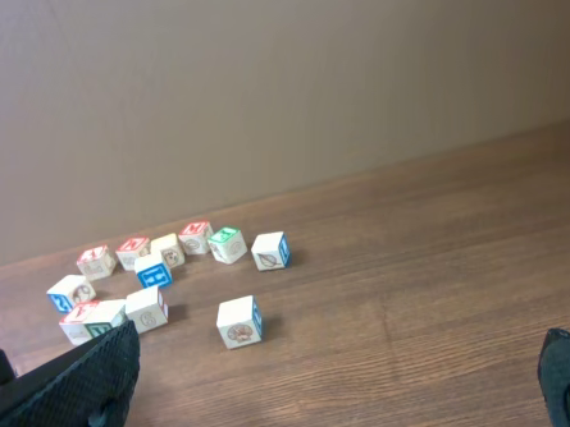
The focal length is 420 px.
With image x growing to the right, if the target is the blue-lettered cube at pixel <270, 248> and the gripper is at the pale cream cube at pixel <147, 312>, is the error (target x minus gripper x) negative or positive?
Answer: positive
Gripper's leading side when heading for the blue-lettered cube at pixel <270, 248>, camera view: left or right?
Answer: left
